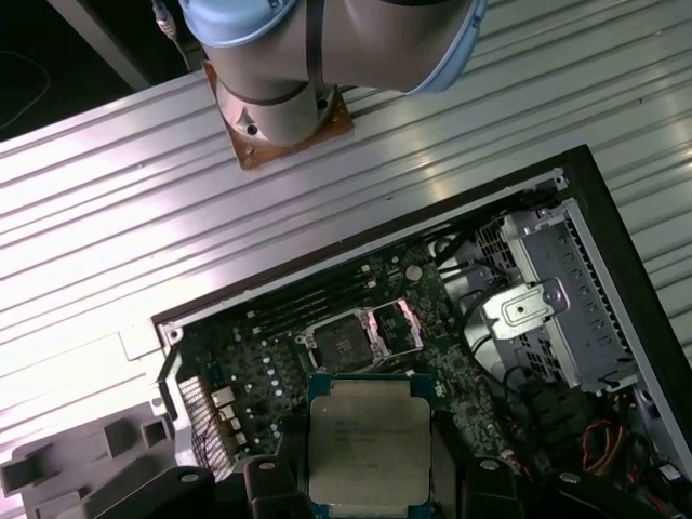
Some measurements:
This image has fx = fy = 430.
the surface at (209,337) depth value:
522 mm.
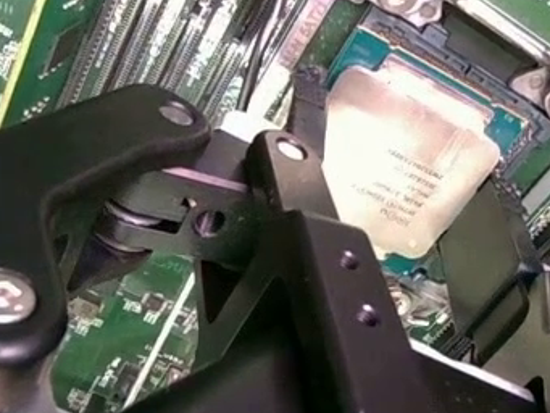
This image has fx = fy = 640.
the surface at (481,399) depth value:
83 mm.
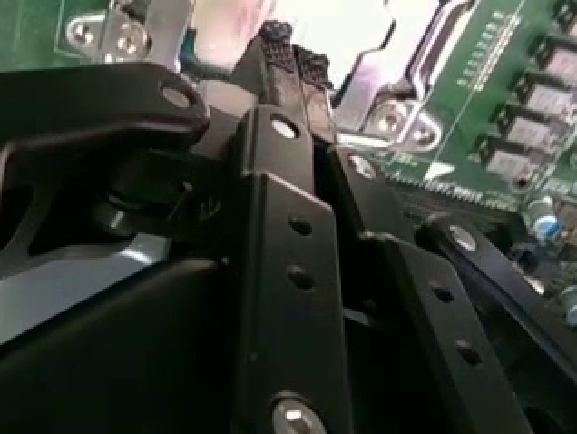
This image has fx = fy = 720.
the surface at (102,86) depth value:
102 mm.
